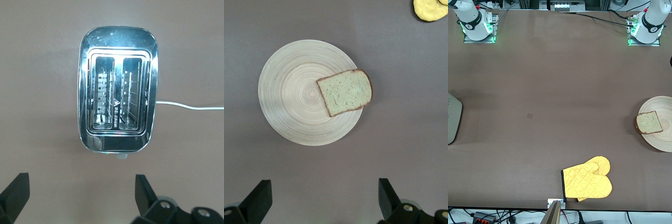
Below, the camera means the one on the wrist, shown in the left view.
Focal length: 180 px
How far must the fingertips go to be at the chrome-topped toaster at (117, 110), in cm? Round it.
21
